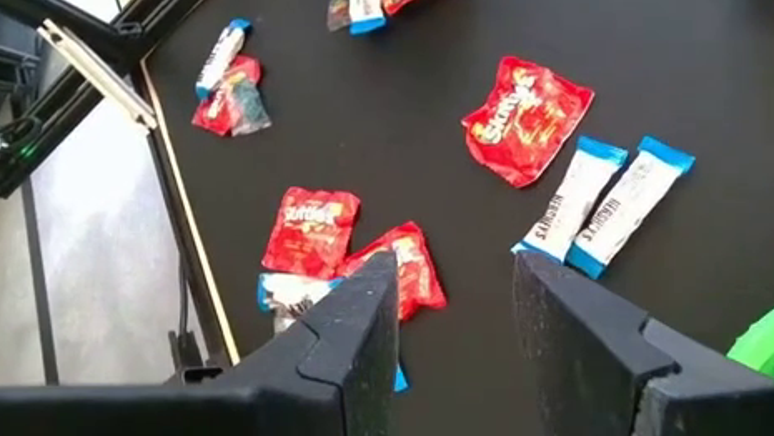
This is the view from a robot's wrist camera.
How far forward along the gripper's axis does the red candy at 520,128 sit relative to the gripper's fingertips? 0.275 meters
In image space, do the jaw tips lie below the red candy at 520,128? yes
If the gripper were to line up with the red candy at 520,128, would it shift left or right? right
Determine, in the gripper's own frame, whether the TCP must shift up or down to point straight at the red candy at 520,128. down
